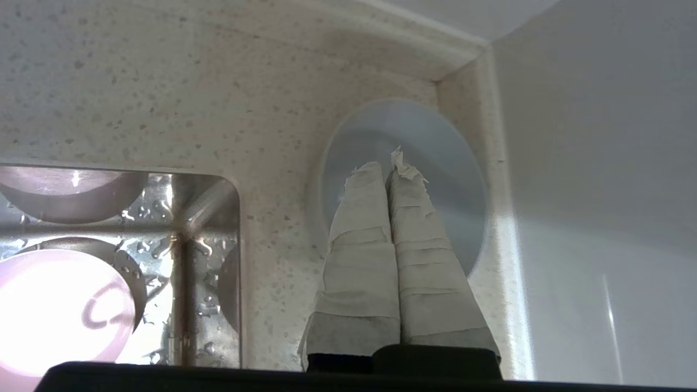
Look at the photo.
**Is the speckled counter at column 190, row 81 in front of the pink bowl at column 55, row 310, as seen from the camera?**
yep

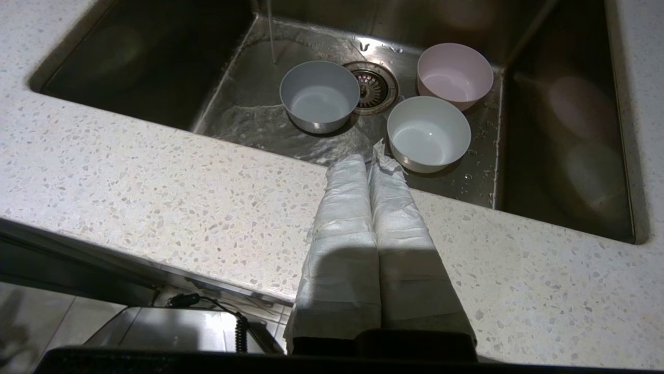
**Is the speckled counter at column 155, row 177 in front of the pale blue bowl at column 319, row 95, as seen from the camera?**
yep

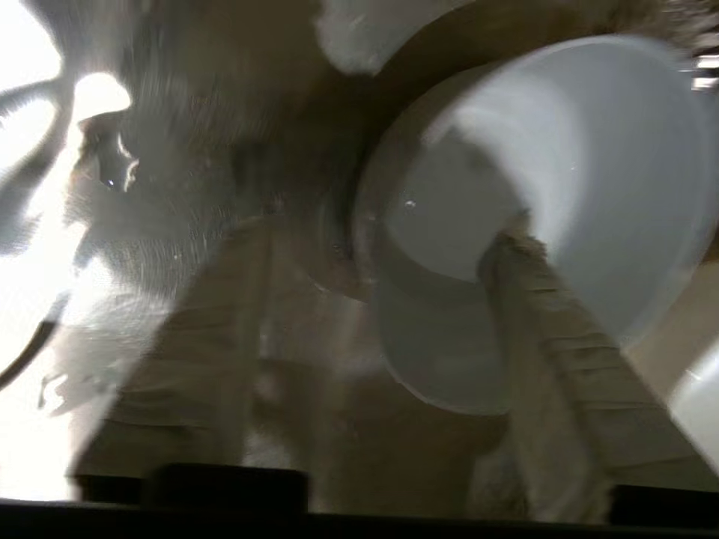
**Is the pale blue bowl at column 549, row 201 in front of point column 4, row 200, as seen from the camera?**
nope

